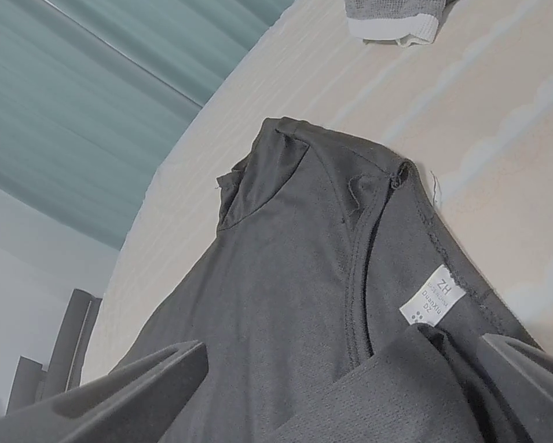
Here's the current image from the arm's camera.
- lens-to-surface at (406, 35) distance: 22.9 cm
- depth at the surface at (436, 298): 12.9 cm
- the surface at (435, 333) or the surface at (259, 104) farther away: the surface at (259, 104)
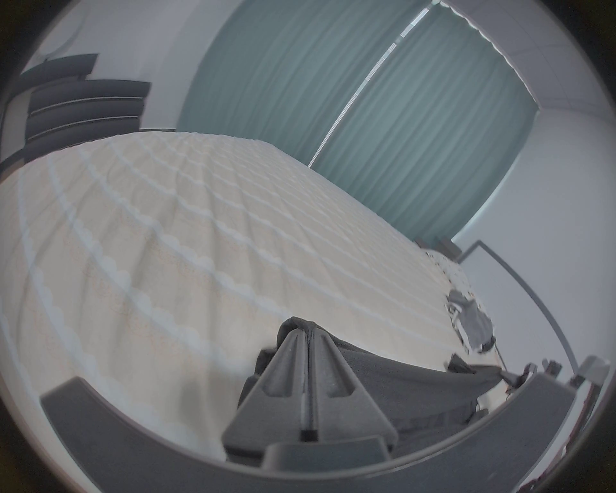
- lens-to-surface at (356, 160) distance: 132.9 cm
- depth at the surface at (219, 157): 43.9 cm
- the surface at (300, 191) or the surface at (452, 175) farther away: the surface at (452, 175)
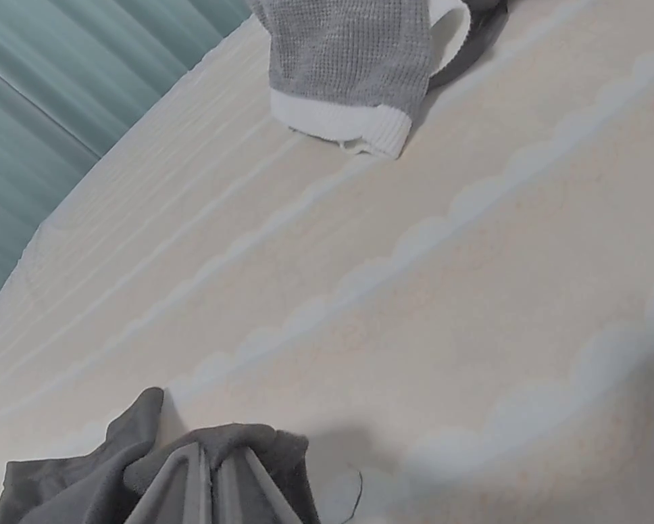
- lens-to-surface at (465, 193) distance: 15.5 cm
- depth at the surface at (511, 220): 13.6 cm
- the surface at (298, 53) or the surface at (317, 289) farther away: the surface at (298, 53)
